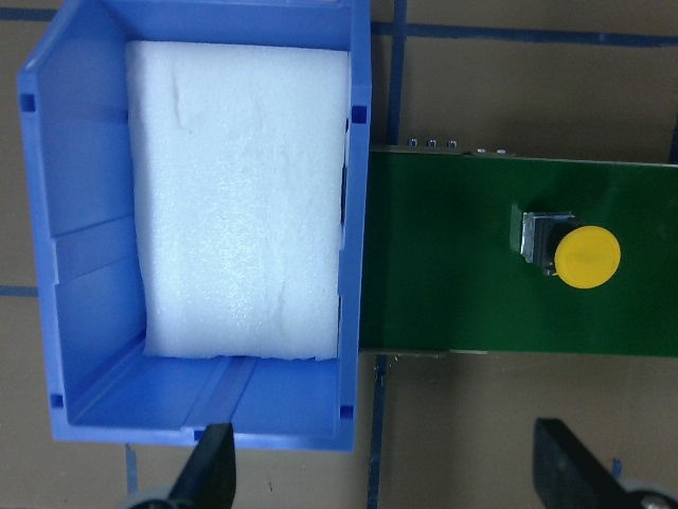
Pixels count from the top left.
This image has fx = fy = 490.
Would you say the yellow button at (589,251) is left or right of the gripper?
right
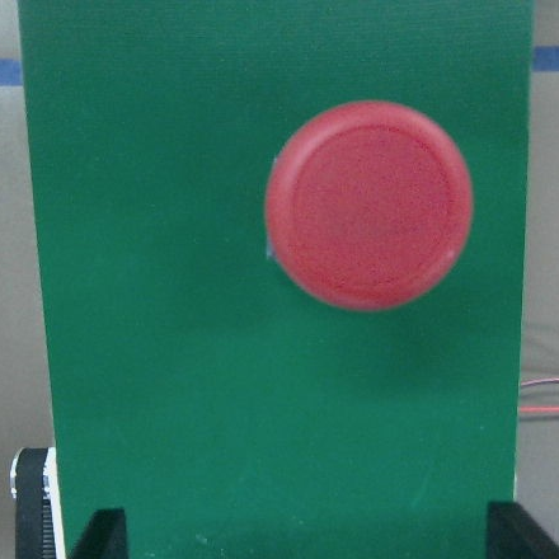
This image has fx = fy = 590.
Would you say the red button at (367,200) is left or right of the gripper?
right
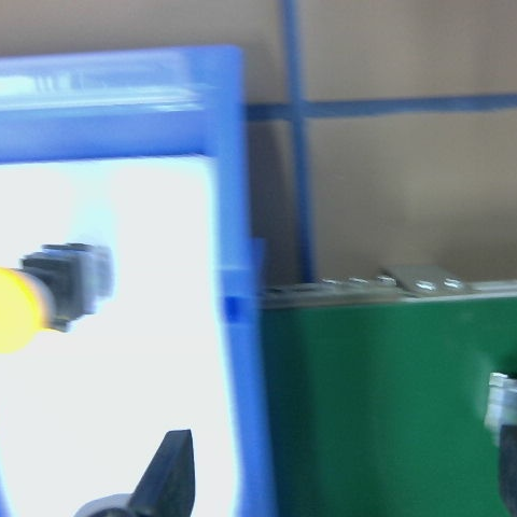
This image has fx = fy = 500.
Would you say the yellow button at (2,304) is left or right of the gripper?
left
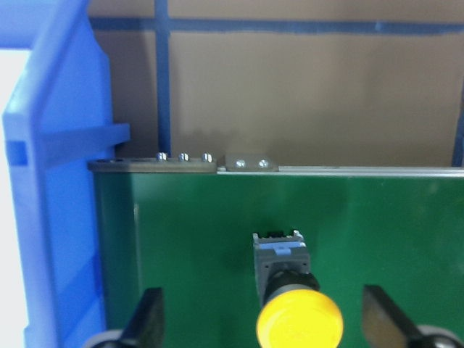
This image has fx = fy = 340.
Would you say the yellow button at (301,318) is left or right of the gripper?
right
